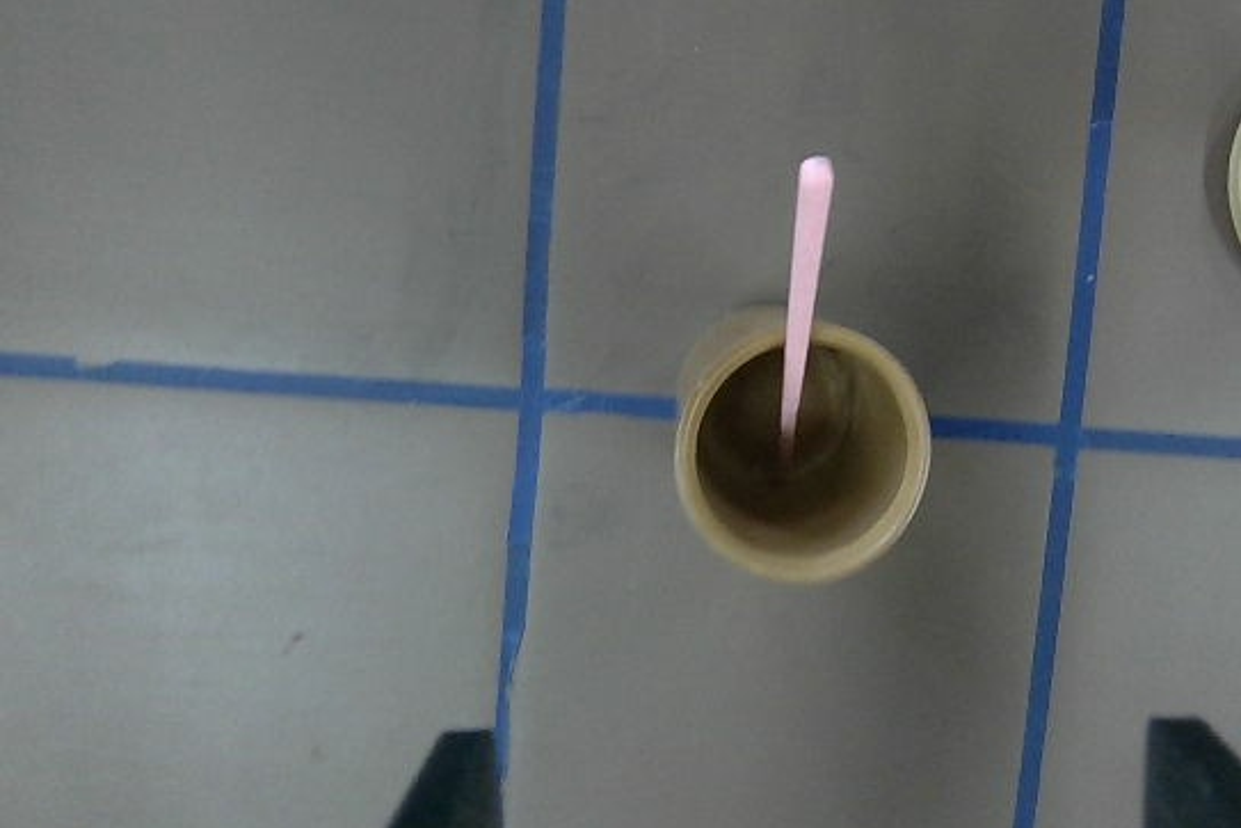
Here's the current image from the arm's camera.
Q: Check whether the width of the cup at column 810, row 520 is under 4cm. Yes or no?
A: no
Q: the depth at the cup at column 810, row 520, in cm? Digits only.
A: 38.9
